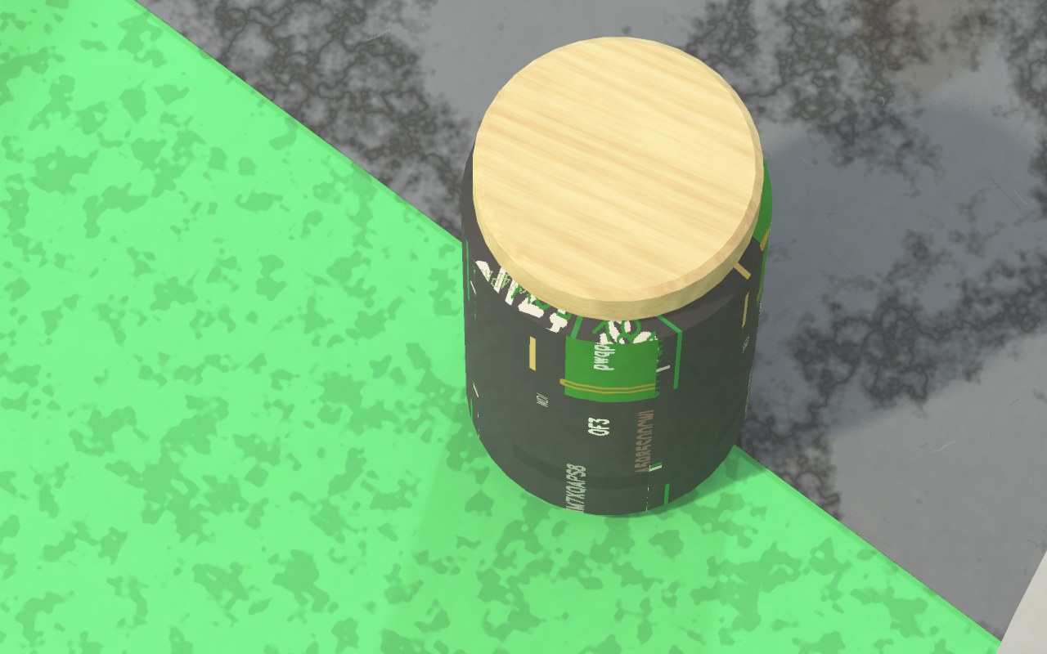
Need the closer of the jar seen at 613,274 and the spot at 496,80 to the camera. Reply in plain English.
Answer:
For the jar seen at 613,274 versus the spot at 496,80, closer to the camera is the jar seen at 613,274.
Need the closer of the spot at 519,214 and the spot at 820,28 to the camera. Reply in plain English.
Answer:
For the spot at 519,214 versus the spot at 820,28, closer to the camera is the spot at 519,214.
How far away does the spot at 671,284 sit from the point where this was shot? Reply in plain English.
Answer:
Measured from the camera, the spot at 671,284 is 40.5 inches away.
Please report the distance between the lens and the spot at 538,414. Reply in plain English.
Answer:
The spot at 538,414 is at a depth of 43.3 inches.
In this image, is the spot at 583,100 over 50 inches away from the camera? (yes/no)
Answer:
No.
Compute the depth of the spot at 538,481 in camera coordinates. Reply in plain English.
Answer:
The camera depth at the spot at 538,481 is 44.9 inches.
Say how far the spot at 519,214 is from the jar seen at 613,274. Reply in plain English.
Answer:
The straight-line distance between the spot at 519,214 and the jar seen at 613,274 is 1.0 inches.
